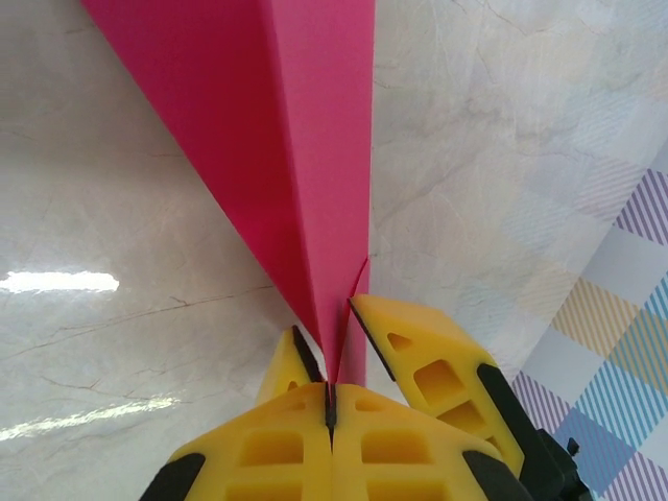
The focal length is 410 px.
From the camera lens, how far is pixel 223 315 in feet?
0.512

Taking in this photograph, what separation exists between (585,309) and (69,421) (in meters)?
0.664

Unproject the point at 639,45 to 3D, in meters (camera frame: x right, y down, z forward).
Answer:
(0.227, -0.151, 0.297)

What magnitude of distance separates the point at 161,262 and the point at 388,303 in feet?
0.235

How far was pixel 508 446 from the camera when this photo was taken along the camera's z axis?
0.106m

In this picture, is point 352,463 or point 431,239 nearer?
point 352,463

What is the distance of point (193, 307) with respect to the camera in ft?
0.474

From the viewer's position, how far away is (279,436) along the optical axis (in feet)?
0.234

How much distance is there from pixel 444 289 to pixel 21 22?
9.95 inches

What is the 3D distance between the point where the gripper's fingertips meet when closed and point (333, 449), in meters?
0.029

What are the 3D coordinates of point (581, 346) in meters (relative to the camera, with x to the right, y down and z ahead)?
(0.378, 0.140, 0.604)

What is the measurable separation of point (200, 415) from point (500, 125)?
8.24 inches

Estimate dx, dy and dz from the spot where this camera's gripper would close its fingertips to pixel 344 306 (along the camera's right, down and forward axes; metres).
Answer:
(0.005, -0.017, 0.043)

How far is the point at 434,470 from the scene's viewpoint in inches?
2.32

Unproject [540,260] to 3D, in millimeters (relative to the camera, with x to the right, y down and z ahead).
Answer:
(205, 8, 394)

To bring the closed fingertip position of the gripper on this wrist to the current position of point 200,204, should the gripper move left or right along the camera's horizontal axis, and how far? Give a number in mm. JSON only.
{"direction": "left", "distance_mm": 40}

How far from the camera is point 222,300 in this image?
0.152 m

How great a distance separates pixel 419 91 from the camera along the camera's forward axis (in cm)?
16.6

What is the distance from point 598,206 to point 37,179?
0.505 metres

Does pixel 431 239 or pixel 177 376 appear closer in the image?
pixel 177 376

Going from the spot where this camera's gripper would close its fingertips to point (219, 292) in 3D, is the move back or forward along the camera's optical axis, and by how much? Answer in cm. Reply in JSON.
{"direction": "forward", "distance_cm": 5.6}

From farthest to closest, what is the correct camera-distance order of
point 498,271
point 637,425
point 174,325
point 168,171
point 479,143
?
point 637,425
point 498,271
point 479,143
point 174,325
point 168,171

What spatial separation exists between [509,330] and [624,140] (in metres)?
0.219

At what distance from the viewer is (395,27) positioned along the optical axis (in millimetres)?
142

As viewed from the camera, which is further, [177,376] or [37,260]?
[177,376]

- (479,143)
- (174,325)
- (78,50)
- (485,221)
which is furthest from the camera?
(485,221)

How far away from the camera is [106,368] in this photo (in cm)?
13.3
